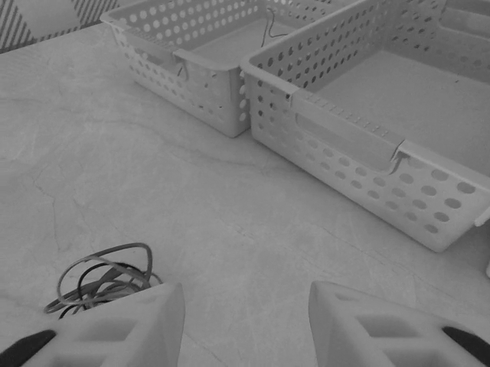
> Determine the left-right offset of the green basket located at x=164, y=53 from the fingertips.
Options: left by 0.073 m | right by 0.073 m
left by 0.073 m
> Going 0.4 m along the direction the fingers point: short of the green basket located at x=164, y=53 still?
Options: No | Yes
No
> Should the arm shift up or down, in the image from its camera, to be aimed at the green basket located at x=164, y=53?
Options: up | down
up
